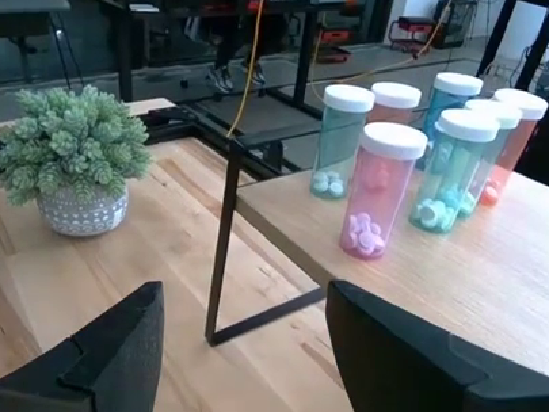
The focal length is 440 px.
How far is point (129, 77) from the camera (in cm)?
260.2
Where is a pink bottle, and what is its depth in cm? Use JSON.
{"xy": [393, 142], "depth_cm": 17.8}
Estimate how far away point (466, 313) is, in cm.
18.9
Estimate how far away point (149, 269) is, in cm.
42.5
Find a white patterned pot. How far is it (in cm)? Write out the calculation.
Position in the image: (80, 220)
Opposite edges: (41, 213), (125, 211)
Apparent size = sqrt((125 - 41)**2 + (213 - 211)**2) = 84 px
Real size ~ 8.2 cm
Depth = focal length * real size / apparent size = 440 * 8.2 / 84 = 43.0 cm
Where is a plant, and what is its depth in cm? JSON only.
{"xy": [73, 148], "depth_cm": 38.7}
